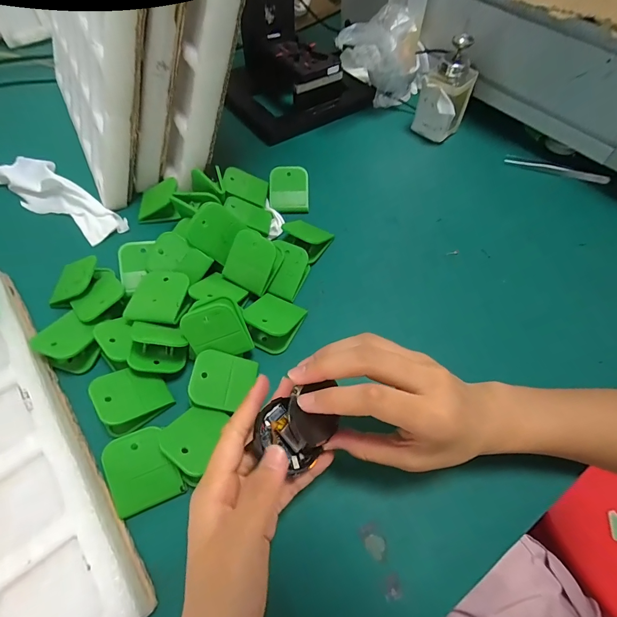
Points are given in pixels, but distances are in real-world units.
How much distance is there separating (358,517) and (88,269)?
0.328 meters

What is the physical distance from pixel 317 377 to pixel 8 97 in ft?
2.832

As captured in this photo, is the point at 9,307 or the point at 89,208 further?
the point at 89,208

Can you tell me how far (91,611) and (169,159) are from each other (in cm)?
42.3

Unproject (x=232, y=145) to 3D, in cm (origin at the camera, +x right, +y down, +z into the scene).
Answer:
(-10.3, -22.2, 47.4)

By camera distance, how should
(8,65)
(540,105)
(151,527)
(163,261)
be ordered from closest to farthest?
(151,527)
(163,261)
(540,105)
(8,65)

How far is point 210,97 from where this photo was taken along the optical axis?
0.351m

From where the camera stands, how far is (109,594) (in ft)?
0.689

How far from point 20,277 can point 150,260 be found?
553 mm

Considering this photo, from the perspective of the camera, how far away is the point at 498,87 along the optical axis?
1.582ft

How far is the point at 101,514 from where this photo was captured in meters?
0.237

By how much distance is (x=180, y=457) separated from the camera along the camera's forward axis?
251 mm

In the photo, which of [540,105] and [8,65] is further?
[8,65]

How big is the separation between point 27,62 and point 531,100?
80.6 cm

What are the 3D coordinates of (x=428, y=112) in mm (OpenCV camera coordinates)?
(162, -265, 470)

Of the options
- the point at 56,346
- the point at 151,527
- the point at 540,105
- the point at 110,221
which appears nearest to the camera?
the point at 151,527

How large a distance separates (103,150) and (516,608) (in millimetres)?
626

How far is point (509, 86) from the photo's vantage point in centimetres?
46.9

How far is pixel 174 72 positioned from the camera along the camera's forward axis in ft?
1.159

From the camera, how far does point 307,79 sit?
47.0 centimetres

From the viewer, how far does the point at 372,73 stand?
522 millimetres

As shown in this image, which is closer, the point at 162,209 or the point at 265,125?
the point at 162,209

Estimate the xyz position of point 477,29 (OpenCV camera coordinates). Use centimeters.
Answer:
(22.4, -36.9, 46.1)
